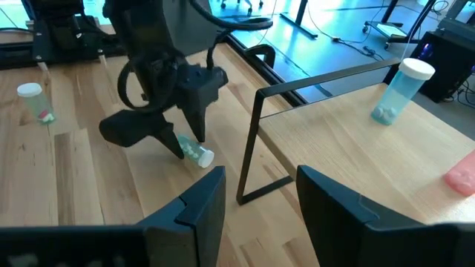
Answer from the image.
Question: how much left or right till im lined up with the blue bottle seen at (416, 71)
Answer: right by 5.4 in

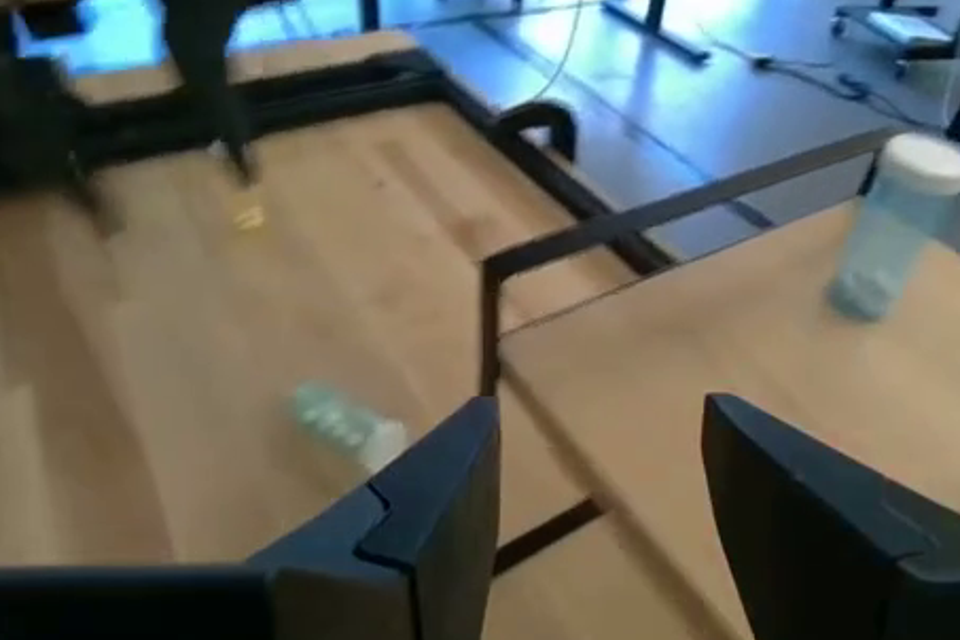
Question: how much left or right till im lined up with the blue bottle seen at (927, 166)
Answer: right by 4.2 in

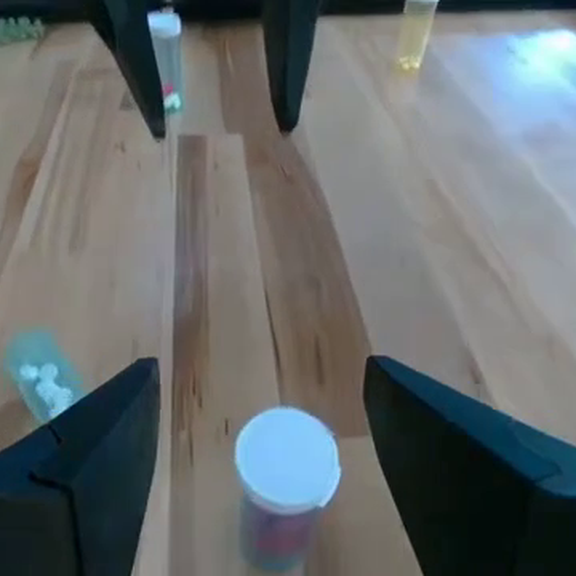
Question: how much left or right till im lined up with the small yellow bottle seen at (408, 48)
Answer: right by 5.5 in

